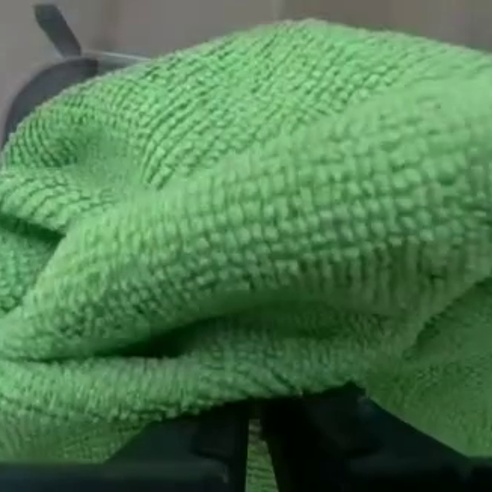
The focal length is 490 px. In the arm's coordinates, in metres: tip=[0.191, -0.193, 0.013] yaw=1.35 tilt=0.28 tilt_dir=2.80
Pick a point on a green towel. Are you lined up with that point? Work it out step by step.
Green towel: pixel (290, 258)
Where the gripper would land: (235, 337)
Error right in the image ≈ 0.001 m
Error up in the image ≈ 0.025 m
Image right, in the arm's axes = (cos(yaw), sin(yaw)) = (cos(1.35), sin(1.35)) = (0.219, 0.976)
Image up, in the arm's axes = (-sin(yaw), cos(yaw)) = (-0.976, 0.219)
Move = error right × image right + error up × image up = 0.001 × (0.219, 0.976) + 0.025 × (-0.976, 0.219) = (-0.024, 0.006) m
Target = tip + move = (0.191, -0.193) + (-0.024, 0.006) = (0.167, -0.187) m
Distance to move = √((-0.024)² + 0.006²) = 0.025 m
Lined up (within 0.02 m)? 0.025 ≥ 0.02, so no
